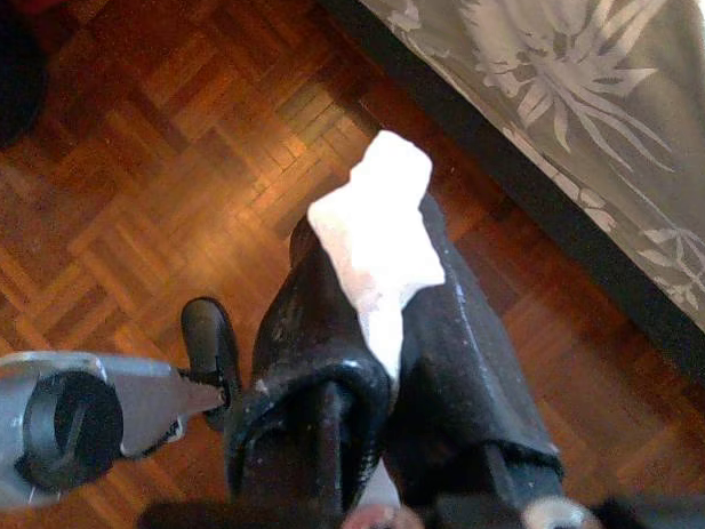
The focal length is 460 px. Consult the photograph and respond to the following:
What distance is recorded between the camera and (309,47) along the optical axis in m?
0.688

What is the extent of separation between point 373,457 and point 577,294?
69.1cm

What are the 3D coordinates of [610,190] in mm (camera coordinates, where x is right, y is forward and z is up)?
(221, 394, 64)

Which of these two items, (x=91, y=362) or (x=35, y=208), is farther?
(x=35, y=208)

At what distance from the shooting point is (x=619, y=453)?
67.8 centimetres

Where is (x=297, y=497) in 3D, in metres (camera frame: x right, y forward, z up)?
(-0.008, 0.063, -0.032)

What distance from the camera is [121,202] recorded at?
0.691m

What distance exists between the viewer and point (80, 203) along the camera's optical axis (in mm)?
692

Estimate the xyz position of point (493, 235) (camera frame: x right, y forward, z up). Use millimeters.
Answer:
(207, 685, 42)

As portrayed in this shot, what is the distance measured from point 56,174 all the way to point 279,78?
1.216 feet

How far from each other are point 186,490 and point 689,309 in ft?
2.291

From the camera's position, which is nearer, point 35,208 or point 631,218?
point 631,218

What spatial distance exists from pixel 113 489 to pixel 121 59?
651 mm

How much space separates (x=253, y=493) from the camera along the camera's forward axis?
0.065 metres

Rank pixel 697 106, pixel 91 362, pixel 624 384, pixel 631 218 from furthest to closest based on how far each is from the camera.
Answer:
pixel 624 384 > pixel 631 218 > pixel 91 362 > pixel 697 106

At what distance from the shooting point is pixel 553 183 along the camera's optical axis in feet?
1.564

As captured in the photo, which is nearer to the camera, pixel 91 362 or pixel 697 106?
pixel 697 106

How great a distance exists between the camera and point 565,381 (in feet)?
2.236

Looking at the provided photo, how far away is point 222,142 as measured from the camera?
0.688 m

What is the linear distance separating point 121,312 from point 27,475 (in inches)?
16.71

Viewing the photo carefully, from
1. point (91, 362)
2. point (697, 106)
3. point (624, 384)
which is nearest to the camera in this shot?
point (697, 106)

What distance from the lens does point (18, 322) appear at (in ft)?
2.281

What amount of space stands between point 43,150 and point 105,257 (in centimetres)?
19.1
